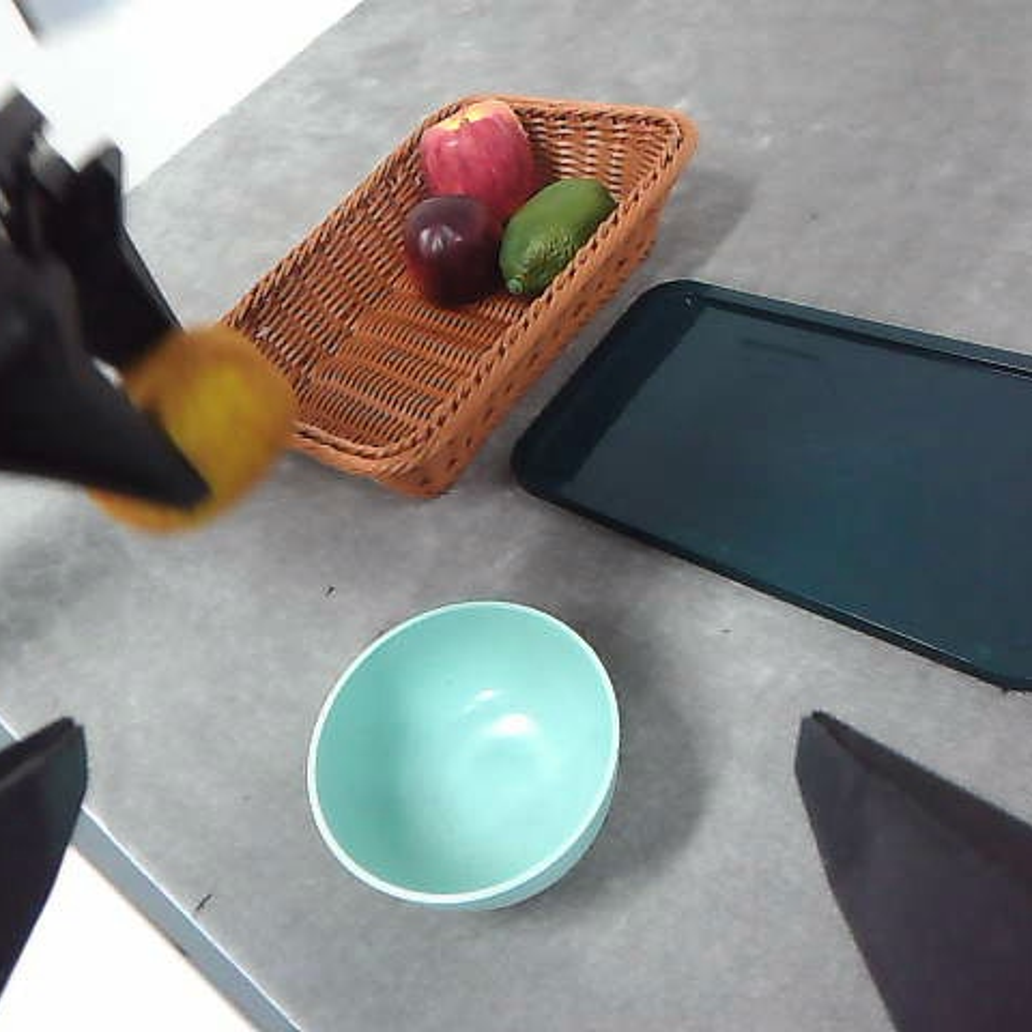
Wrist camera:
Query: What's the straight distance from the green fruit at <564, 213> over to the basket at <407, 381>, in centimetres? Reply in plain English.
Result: The green fruit at <564, 213> and the basket at <407, 381> sit about 12.8 cm from each other.
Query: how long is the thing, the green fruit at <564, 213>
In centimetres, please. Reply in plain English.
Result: In real life, the green fruit at <564, 213> is about 7.4 cm long.
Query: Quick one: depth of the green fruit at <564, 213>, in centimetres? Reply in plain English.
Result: The depth of the green fruit at <564, 213> is 53.5 cm.
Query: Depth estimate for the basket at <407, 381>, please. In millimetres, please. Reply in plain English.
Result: The camera is separated from the basket at <407, 381> by 567 mm.
